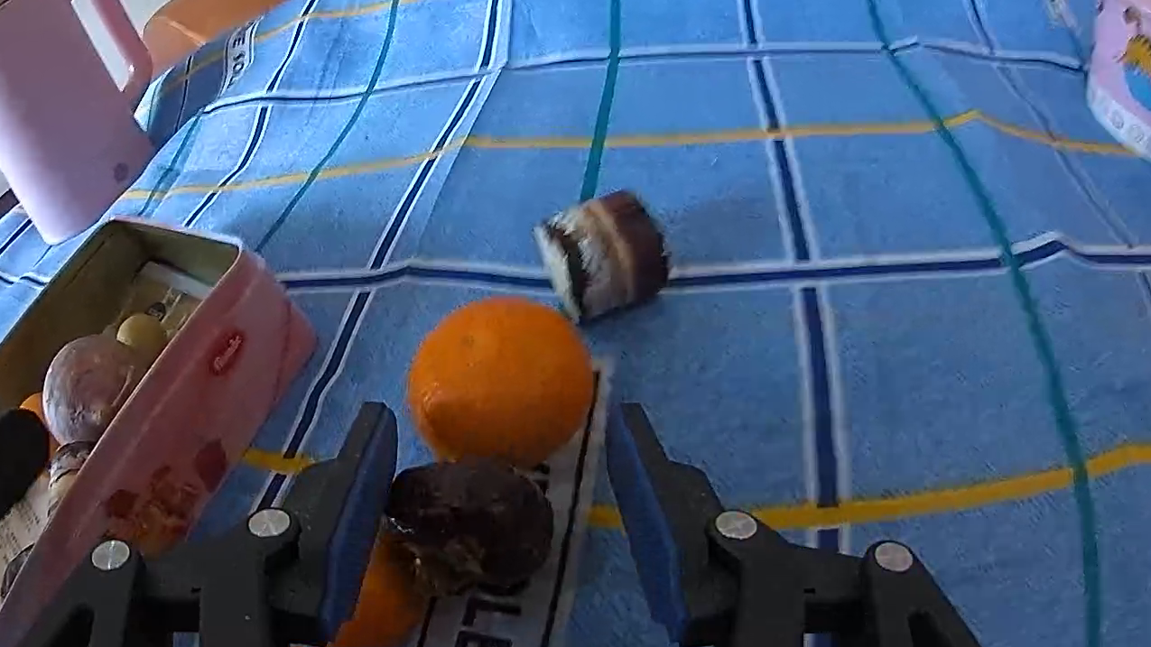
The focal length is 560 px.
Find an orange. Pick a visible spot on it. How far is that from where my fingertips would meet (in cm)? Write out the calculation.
Where the fingertips would meet: pixel (502, 426), depth ≈ 12.9 cm
Orange: pixel (503, 383), depth ≈ 12.4 cm
Ahead = object depth - fingertip depth = 12.4 - 12.9 = -0.5 cm
Right of the fingertips ≈ 0.0 cm
Down from the fingertips ≈ -1.2 cm
Distance = √(ahead² + right² + down²) = √((-0.5)² + 0.0² + (-1.2)²) = 1.3 cm
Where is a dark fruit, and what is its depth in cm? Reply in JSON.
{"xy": [473, 521], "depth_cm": 9.9}
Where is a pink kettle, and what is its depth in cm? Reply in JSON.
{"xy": [67, 142], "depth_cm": 33.6}
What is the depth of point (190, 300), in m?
0.238
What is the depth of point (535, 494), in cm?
10.8
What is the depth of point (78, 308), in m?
0.231
